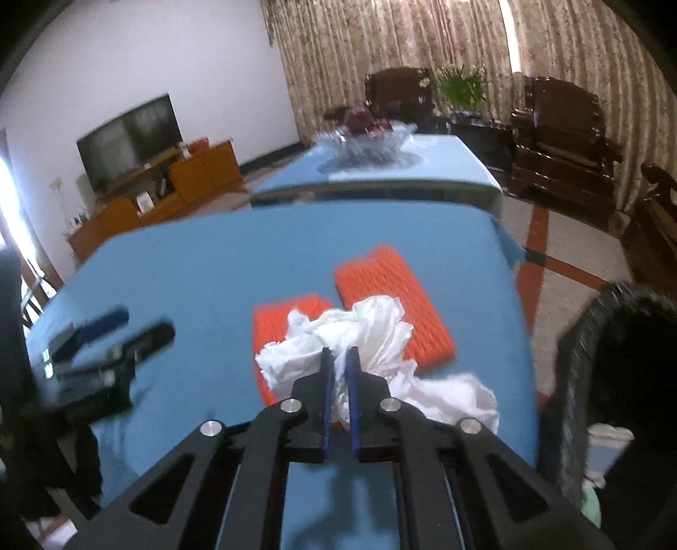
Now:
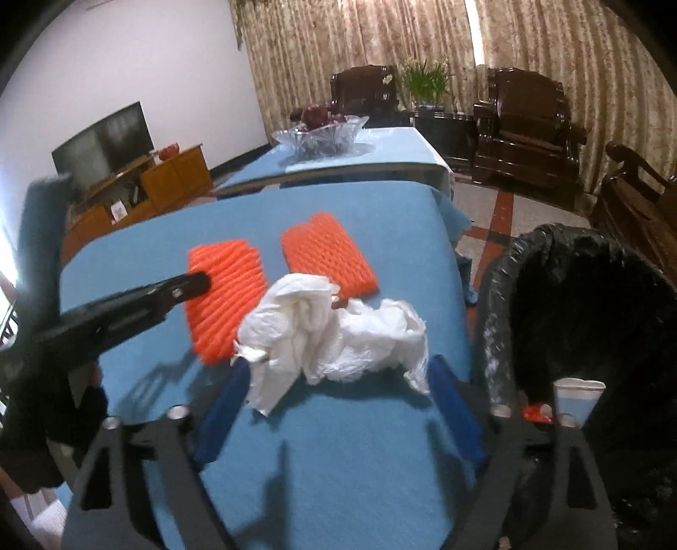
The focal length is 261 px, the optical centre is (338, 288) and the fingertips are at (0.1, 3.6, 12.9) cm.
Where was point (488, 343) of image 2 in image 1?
[566, 441]
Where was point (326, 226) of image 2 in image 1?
[390, 265]
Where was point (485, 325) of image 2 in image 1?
[564, 417]
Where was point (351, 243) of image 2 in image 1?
[422, 292]
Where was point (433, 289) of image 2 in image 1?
[508, 357]
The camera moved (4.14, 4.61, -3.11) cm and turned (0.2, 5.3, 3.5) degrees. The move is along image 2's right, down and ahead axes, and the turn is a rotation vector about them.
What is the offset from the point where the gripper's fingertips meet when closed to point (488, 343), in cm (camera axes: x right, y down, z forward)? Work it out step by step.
In image 1: (566, 441)
Lens distortion: too large to triangulate
Estimated depth ≈ 13.0 cm
Right of the camera ≈ 8.7 cm
Down from the camera ≈ 3.2 cm
From the fingertips = (right, down, depth) − fingertips = (8.7, 3.2, 13.0) − (0.1, 3.6, 12.9) = (8.6, -0.4, 0.1) cm
Would the fingertips close on that exact spot? no
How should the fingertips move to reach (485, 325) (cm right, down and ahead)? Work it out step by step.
In image 1: (564, 417)
Lens distortion: too large to triangulate
Estimated depth ≈ 14.0 cm
Right of the camera ≈ 9.0 cm
Down from the camera ≈ 2.3 cm
From the fingertips = (right, down, depth) − fingertips = (9.0, 2.3, 14.0) − (0.1, 3.6, 12.9) = (8.9, -1.3, 1.1) cm
Would the fingertips close on that exact spot? no
